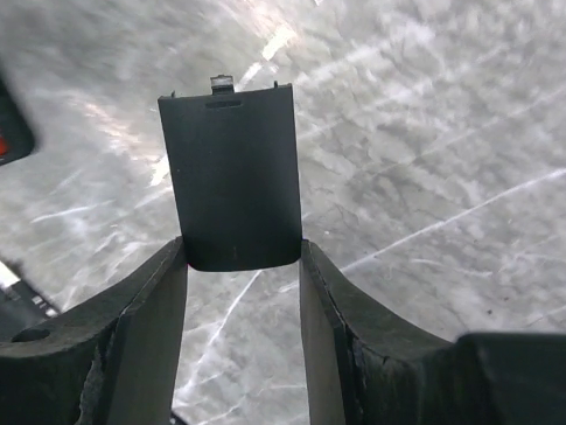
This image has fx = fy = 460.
Looking through the camera, the spot at pixel (x=230, y=238) is about 14.3 centimetres away.
Looking through the camera, the spot at pixel (x=217, y=376) is about 28.1 centimetres away.
The z-distance from the camera to the spot at pixel (x=393, y=193) is 26.1 centimetres.
distance from the spot at pixel (x=25, y=23) to the spot at pixel (x=217, y=376) is roughly 23.6 centimetres
As the crow flies, the spot at pixel (x=18, y=7) to the spot at pixel (x=393, y=193) is 23.8 centimetres.
